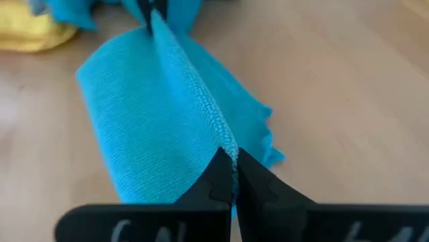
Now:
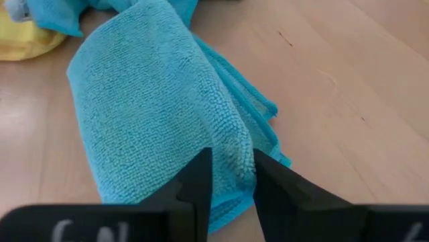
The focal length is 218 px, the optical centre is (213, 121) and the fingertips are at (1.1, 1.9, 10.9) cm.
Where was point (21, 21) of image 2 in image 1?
[38, 15]
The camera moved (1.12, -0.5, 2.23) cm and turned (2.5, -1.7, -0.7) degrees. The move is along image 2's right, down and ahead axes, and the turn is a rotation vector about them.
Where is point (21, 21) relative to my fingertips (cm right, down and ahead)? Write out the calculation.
Match in image 1: (38, 15)
Lens distortion: small
Without the rotation = (38, 15) rotated by (-2.5, 1.7, 0.7) degrees = (53, 27)
Shift in x = 53 - 21 = 32 px
Pixels from centre = 53 - 213 = -160 px
Depth = (focal length * move right - pixels from centre * move ahead) / shift = (218 * 1.12 - (-160) * 2.23) / 32 = (244.16 - (-356.8)) / 32 = 600.96 / 32 = 18.8 cm
Right of the camera ~ -16.7 cm
Down from the camera ~ -8.7 cm
Offset = (right, down, depth) - fingertips = (-16.7, -8.7, 18.8) - (1.1, 1.9, 10.9) = (-17.8, -10.6, 7.9) cm
Would the fingertips close on that exact spot? no
